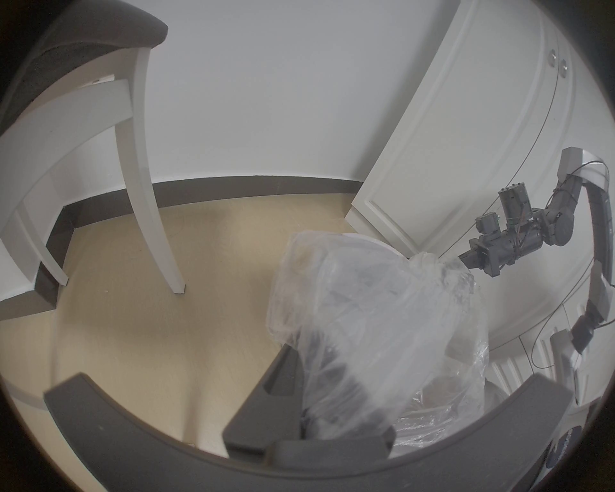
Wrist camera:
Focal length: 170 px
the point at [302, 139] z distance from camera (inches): 22.1
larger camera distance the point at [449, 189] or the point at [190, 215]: point at [190, 215]
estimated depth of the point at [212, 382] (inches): 8.9
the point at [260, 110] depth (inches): 15.9
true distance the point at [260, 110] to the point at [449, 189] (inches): 24.4
